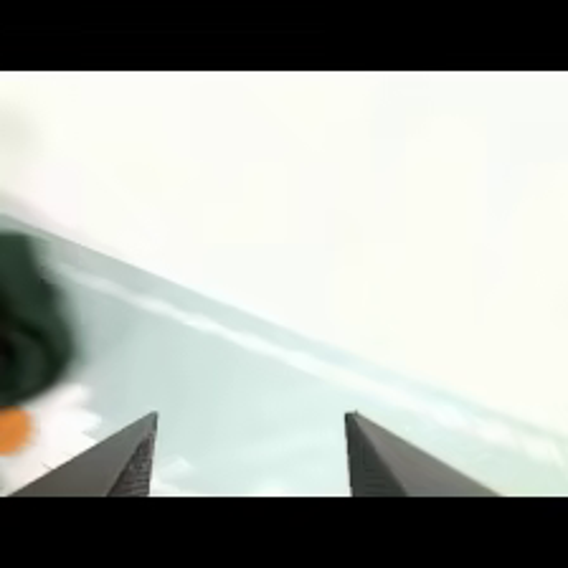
- point (153, 297) or point (386, 470) nearer camera: Point (386, 470)
- lens-to-point (305, 450) distance: 403 mm
- point (325, 120) camera depth: 354 mm
- est. distance point (386, 470) to point (107, 211): 271 mm
- Euclidean point (325, 120)–point (470, 346): 174 mm
- distance from camera to point (150, 125): 357 mm
